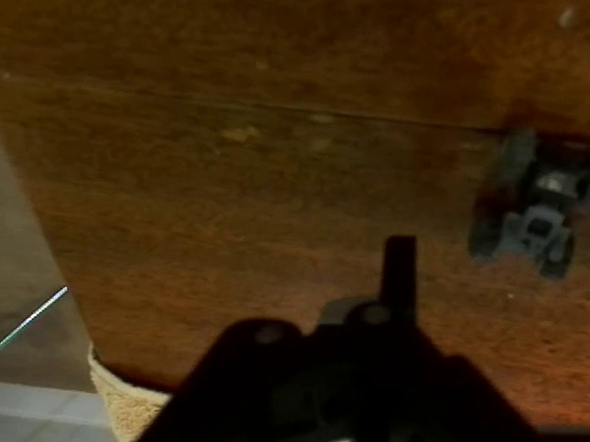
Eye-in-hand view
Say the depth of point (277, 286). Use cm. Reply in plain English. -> Somewhere near 21.3 centimetres.
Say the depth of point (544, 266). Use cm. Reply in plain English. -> Somewhere near 16.4 centimetres.
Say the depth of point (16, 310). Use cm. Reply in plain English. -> Somewhere near 177.3 centimetres.
